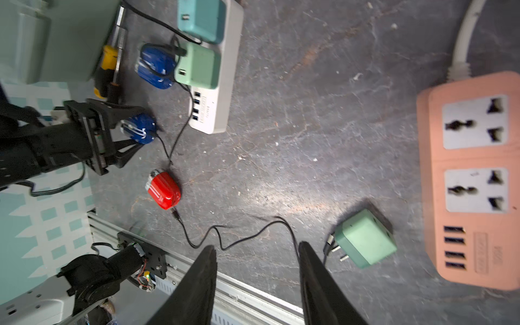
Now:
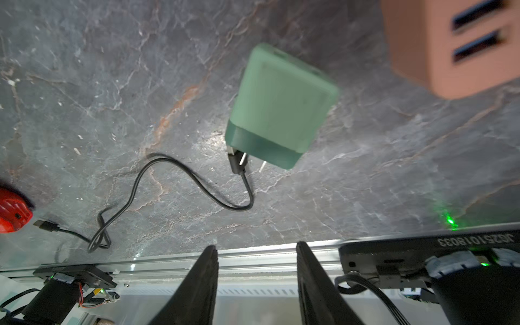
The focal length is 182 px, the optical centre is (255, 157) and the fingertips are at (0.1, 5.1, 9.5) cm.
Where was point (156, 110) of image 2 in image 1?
[299, 202]
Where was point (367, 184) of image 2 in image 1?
[399, 304]
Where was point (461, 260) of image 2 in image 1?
out of view
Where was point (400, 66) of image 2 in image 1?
[427, 251]
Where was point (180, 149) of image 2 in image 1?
[296, 223]
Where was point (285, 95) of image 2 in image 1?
[372, 238]
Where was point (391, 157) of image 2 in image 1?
[418, 294]
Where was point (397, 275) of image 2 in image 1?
out of view
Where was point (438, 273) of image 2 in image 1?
out of view
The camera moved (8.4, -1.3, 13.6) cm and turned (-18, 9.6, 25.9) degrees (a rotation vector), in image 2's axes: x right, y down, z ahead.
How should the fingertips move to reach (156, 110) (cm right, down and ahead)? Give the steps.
Match in image 1: (299, 202)
Lens distortion: small
With the camera's turn undone = (299, 202) rotated by (18, -9.6, -25.9) degrees = (270, 129)
Disparity in x = 270 - 156 = 114 px
Pixels from centre = 270 - 255 = 15 px
Depth = (focal length * move right - pixels from centre * move ahead) / disparity = (182 * 8.4 - 15 * 13.6) / 114 = (1528.8 - 204) / 114 = 1324.8 / 114 = 11.6 cm
Right of the camera: about -6.3 cm
Down from the camera: about -2.8 cm
From the fingertips = (right, down, depth) - fingertips = (-6.3, -2.8, 11.6) - (0.1, 5.1, 9.5) = (-6.4, -7.9, 2.1) cm
Between the fingers? no
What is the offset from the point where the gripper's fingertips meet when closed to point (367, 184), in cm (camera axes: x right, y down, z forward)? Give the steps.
Match in image 1: (399, 304)
Lens distortion: small, but non-square pixels can throw off triangulation
Depth by eye: about 13.1 cm
Right of the camera = (x - centre x) * depth / focal length = (367 - 255) * 13.1 / 182 = 8.1 cm
Down from the camera = (y - centre y) * depth / focal length = (184 - 157) * 13.1 / 182 = 1.9 cm
From the fingertips = (right, down, depth) - fingertips = (8.1, 1.9, 13.1) - (0.1, 5.1, 9.5) = (8.0, -3.2, 3.6) cm
Between the fingers? no
